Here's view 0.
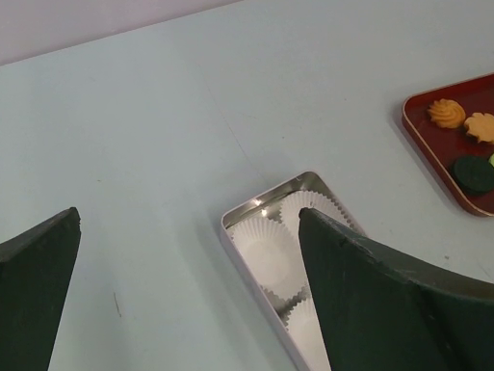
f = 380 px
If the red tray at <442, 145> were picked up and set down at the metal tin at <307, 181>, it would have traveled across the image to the left.
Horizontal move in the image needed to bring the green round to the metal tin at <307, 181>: left.
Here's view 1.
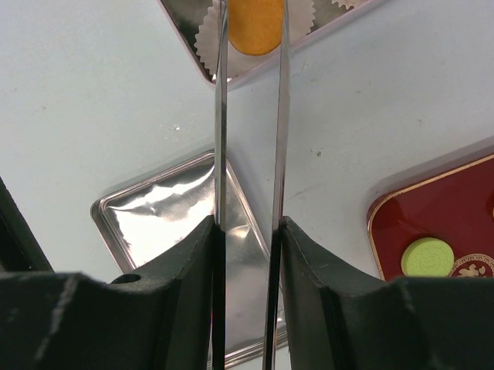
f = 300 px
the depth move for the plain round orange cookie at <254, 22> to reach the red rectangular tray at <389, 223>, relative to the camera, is farther
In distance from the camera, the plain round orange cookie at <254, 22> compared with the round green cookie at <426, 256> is closer.
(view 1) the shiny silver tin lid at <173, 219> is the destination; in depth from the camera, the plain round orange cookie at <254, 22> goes farther
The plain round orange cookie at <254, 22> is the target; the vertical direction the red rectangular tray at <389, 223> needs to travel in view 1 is up.
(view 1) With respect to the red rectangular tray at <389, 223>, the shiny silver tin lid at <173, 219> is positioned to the left in the frame.
